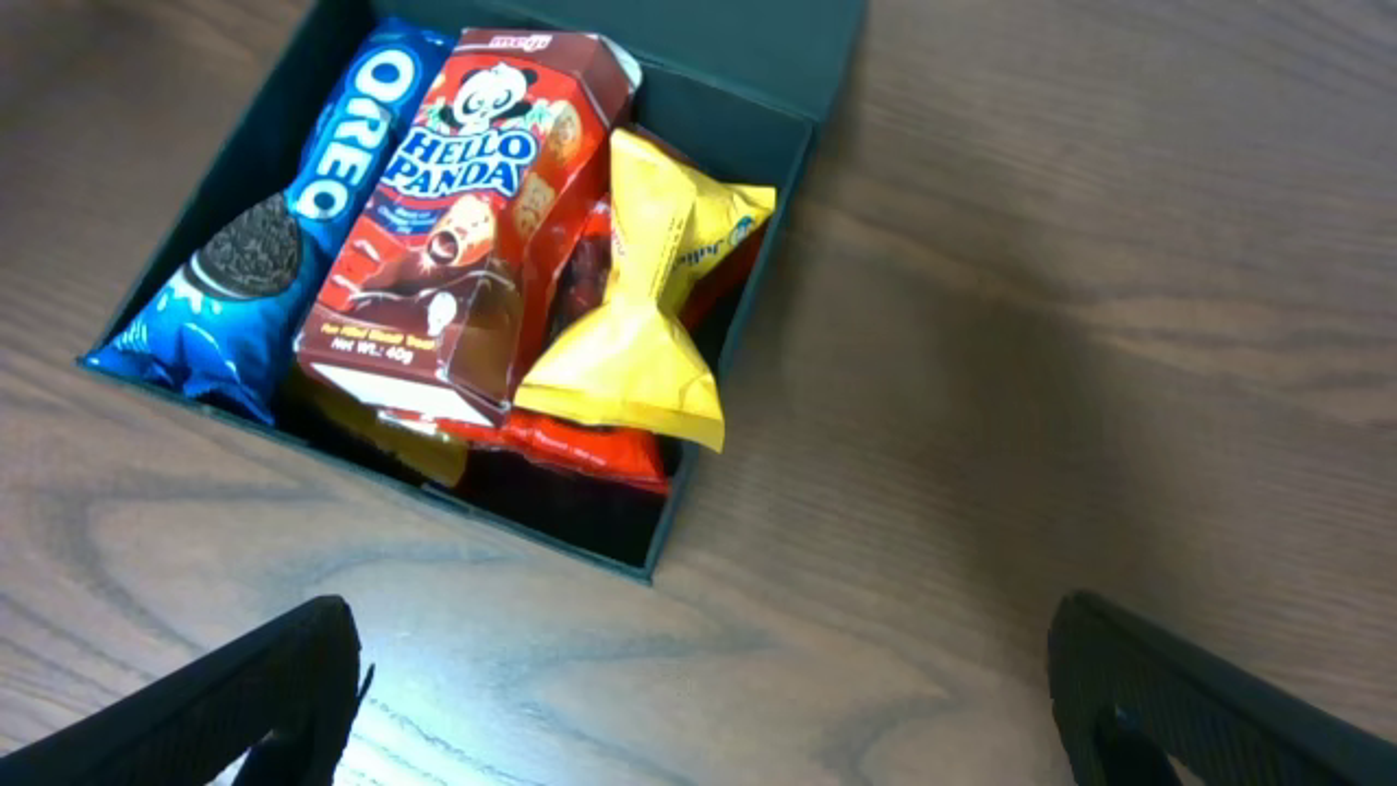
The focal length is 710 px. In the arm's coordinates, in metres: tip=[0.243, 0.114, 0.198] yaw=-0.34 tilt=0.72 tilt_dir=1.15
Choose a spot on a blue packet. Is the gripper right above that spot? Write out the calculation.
Blue packet: pixel (201, 346)
Spot straight below the gripper: (657, 616)
Gap right in the image ≈ -0.145 m
Gap up in the image ≈ 0.080 m
Image right, in the arm's axes = (cos(yaw), sin(yaw)) = (cos(-0.34), sin(-0.34)) = (0.943, -0.333)
Image up, in the arm's axes = (-sin(yaw), cos(yaw)) = (0.333, 0.943)
Move = gap right × image right + gap up × image up = -0.145 × (0.943, -0.333) + 0.080 × (0.333, 0.943) = (-0.110, 0.124) m
New position = tip + move = (0.243, 0.114) + (-0.110, 0.124) = (0.133, 0.238) m
Length of the move = √((-0.110)² + 0.124²) = 0.166 m
Lined up (within 0.02 m)? 0.166 ≥ 0.02, so no
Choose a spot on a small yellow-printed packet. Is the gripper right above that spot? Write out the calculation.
Small yellow-printed packet: pixel (623, 374)
Spot straight below the gripper: (657, 616)
Gap right in the image ≈ -0.014 m
Gap up in the image ≈ 0.072 m
Image right, in the arm's axes = (cos(yaw), sin(yaw)) = (cos(-0.34), sin(-0.34)) = (0.943, -0.333)
Image up, in the arm's axes = (-sin(yaw), cos(yaw)) = (0.333, 0.943)
Move = gap right × image right + gap up × image up = -0.014 × (0.943, -0.333) + 0.072 × (0.333, 0.943) = (0.011, 0.073) m
New position = tip + move = (0.243, 0.114) + (0.011, 0.073) = (0.254, 0.187) m
Length of the move = √(0.011² + 0.073²) = 0.074 m
Lined up (within 0.02 m)? 0.074 ≥ 0.02, so no
